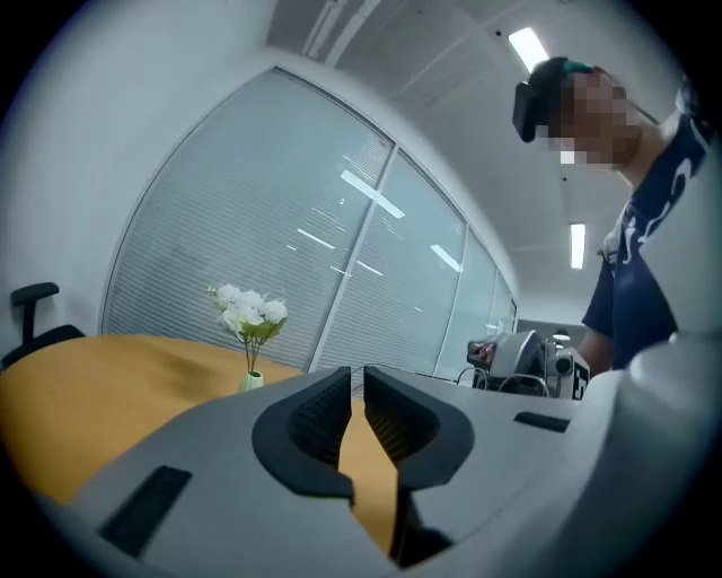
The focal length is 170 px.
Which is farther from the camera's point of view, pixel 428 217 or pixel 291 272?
pixel 428 217

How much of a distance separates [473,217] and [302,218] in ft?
6.475

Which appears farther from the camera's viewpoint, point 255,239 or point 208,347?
point 255,239

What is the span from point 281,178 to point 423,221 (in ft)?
3.408

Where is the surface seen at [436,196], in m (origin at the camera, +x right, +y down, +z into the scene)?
(0.683, -0.807, 1.354)

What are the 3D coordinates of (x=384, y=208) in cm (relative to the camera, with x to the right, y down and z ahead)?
(15.8, -51.2, 104.8)

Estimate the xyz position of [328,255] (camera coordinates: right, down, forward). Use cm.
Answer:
(-16.2, -16.2, 87.2)

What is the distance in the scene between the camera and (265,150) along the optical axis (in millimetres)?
668

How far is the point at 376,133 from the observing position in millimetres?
1013

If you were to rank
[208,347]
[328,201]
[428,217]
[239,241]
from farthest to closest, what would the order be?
[428,217] → [328,201] → [239,241] → [208,347]

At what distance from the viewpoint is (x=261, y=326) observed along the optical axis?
0.900 ft

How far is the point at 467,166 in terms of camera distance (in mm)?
1708

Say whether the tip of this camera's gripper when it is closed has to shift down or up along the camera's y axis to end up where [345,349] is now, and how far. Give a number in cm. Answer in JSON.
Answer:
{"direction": "down", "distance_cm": 30.1}

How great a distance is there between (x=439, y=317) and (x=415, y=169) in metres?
1.272

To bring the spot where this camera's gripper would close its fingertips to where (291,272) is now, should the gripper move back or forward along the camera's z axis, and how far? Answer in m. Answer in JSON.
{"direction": "forward", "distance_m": 0.669}

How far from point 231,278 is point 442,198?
1.744 m

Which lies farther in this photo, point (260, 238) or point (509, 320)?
point (509, 320)

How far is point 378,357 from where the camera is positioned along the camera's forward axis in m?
1.048

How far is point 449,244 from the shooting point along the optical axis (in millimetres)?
1450

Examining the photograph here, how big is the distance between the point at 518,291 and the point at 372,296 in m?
3.834

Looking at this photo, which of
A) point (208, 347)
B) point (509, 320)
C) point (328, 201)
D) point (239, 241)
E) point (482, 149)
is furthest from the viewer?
point (509, 320)

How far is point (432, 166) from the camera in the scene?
4.396 ft

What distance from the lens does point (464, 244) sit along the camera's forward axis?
5.275ft

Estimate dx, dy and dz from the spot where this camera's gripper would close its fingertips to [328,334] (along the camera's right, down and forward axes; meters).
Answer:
(-0.172, 0.201, 0.765)

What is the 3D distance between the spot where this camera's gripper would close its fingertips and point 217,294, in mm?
352

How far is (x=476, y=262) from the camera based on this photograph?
178.2 centimetres

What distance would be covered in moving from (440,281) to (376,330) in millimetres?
747
